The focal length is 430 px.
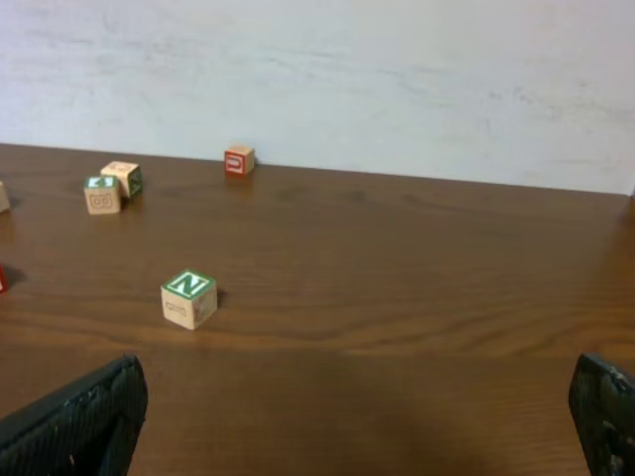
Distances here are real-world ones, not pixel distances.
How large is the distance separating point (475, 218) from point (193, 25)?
415 millimetres

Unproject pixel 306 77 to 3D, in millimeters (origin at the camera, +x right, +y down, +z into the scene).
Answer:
(-13, -206, 551)

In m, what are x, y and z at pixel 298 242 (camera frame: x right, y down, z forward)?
(-0.019, 0.005, 0.450)

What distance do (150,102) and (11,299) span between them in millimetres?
309

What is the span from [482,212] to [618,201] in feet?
0.86

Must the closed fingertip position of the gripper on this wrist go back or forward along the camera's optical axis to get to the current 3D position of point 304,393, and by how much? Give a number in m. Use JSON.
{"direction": "forward", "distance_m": 0.199}

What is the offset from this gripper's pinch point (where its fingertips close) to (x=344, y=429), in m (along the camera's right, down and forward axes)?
(0.010, 0.087, 0.177)

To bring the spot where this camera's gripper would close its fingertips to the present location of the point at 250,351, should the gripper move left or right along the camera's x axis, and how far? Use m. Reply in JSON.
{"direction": "left", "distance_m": 0.056}

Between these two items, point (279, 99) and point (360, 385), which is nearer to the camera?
point (360, 385)

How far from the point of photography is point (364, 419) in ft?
0.92

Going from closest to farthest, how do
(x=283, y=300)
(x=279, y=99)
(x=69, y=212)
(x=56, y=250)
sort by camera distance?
(x=283, y=300) → (x=56, y=250) → (x=69, y=212) → (x=279, y=99)

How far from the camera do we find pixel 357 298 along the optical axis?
38.2cm

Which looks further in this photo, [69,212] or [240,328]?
[69,212]

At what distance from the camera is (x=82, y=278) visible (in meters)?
0.38

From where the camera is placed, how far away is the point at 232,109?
57.0cm

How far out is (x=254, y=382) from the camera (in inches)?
11.76

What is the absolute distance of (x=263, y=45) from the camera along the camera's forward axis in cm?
53.0

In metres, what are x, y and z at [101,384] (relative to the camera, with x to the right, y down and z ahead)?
(-0.040, 0.027, 0.083)

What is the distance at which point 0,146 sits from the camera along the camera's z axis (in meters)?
0.58

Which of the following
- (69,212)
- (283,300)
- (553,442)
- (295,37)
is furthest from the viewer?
(295,37)

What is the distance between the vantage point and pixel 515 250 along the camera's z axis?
1.561ft

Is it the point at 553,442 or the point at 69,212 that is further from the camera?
the point at 69,212

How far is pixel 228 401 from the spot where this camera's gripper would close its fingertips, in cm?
21.4

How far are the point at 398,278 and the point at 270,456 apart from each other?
0.691 feet

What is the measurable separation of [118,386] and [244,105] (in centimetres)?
52.3

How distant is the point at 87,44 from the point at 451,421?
1.841 ft

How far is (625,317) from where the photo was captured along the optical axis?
0.39 metres
